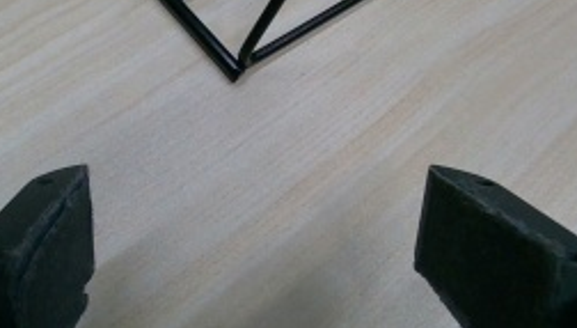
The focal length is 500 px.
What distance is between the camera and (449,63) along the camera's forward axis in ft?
0.558

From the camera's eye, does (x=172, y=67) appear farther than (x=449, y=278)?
Yes

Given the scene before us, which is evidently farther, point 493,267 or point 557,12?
point 557,12

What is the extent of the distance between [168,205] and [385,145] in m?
0.066

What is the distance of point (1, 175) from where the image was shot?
0.119 meters

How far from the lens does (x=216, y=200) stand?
5.16 inches

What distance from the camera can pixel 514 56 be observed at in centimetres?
17.8

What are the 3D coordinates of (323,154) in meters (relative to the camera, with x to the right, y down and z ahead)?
(0.009, -0.003, 0.145)

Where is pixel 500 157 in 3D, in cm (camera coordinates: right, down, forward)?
(6.2, -0.2, 15.9)

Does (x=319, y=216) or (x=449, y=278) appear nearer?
(x=449, y=278)

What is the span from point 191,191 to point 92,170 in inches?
1.06

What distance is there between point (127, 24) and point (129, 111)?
0.102ft

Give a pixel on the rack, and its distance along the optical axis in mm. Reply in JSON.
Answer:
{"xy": [239, 65], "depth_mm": 148}

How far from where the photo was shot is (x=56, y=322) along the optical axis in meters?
0.072

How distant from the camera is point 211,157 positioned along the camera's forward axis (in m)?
0.136

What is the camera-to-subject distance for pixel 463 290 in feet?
0.294

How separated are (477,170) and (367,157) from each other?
0.033m

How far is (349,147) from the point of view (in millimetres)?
148
